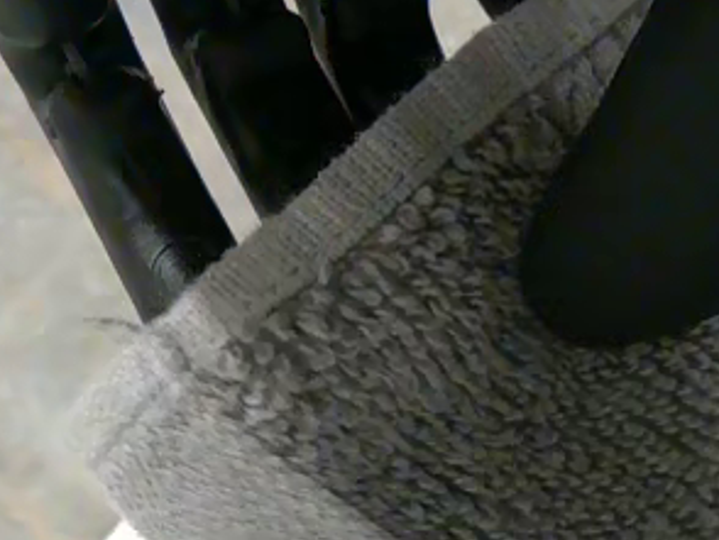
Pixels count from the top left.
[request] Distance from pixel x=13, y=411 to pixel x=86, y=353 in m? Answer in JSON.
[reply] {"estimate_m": 0.050}
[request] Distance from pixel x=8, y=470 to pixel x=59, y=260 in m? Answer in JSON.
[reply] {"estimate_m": 0.121}
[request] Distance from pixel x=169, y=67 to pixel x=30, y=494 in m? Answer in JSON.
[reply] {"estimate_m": 0.249}
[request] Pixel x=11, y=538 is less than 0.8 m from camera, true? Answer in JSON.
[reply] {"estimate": true}
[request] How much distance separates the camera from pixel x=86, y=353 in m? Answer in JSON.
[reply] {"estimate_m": 0.546}
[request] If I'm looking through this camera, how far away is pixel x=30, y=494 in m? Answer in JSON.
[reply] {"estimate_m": 0.552}
